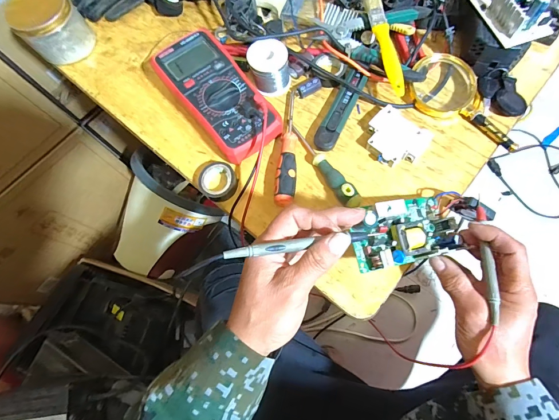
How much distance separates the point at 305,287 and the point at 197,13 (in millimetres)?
488

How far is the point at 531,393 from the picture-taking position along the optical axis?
25.5cm

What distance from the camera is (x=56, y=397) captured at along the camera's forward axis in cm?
52.6

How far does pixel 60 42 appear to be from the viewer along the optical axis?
49.2 cm

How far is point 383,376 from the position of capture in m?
0.80

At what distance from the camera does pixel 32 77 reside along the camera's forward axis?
2.175 ft

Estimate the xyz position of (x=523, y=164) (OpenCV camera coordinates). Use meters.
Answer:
(0.797, -0.148, 0.953)

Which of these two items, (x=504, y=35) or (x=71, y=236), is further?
(x=71, y=236)

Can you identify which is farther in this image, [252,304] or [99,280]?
[99,280]

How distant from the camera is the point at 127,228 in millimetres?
807

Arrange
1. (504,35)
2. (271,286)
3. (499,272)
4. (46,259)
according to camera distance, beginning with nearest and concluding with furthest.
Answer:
(271,286)
(499,272)
(504,35)
(46,259)

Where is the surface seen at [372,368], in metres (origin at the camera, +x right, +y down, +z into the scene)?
(0.245, 0.411, 0.807)

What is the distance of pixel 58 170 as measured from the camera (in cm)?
66.7

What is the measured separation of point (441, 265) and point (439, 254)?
14 mm

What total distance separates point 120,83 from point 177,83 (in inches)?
5.16

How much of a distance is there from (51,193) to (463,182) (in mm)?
742

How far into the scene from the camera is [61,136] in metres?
0.64

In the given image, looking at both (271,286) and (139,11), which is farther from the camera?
(139,11)

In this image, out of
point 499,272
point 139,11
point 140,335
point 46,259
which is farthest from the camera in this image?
point 46,259

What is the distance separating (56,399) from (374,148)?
0.60 meters

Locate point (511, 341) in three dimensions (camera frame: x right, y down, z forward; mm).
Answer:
(211, 119, 267)

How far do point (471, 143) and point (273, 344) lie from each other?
1.168 feet

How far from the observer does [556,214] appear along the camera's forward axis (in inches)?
34.49
